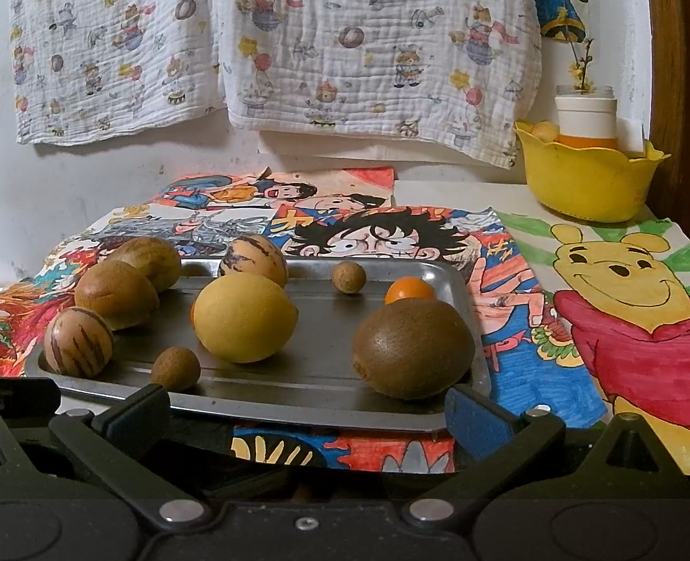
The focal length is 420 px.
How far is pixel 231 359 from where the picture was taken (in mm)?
244

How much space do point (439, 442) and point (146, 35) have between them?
28.28 inches

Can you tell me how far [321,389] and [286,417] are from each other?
0.04m

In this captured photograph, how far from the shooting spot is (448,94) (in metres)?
0.54

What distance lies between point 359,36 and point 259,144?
227mm

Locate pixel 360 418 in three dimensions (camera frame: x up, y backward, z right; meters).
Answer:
(-0.067, -0.201, 0.008)

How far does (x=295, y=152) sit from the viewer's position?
0.64m

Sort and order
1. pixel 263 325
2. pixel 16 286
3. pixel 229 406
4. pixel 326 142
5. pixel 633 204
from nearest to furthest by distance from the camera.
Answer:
pixel 229 406
pixel 263 325
pixel 16 286
pixel 633 204
pixel 326 142

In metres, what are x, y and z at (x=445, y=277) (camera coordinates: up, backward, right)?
(0.003, -0.336, 0.081)

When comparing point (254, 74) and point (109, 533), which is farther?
point (254, 74)

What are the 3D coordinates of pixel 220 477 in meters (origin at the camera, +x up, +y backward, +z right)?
(-0.096, -0.186, -0.059)

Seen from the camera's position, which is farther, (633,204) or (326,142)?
(326,142)

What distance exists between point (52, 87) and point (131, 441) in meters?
0.84

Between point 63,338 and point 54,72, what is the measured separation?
0.69 meters

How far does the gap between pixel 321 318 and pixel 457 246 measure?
181mm

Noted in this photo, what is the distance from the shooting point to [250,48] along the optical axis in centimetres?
51.8

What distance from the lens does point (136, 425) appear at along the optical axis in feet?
0.32

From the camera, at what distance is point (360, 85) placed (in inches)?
22.22

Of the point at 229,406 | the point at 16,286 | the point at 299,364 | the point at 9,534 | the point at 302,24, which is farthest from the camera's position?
the point at 302,24

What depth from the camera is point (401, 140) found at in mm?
603

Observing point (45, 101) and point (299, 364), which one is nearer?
point (299, 364)

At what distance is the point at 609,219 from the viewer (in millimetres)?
439

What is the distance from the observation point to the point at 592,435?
8.2cm
